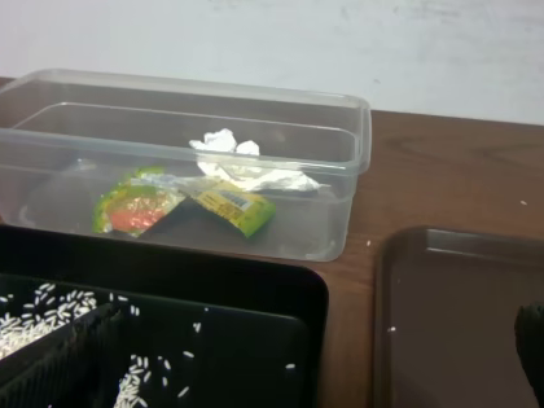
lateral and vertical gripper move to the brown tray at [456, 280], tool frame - Right: 10.9 cm / down: 14.9 cm
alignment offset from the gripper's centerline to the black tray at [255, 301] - Left: 4.4 cm / down: 13.3 cm
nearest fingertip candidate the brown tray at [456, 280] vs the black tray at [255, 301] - The black tray
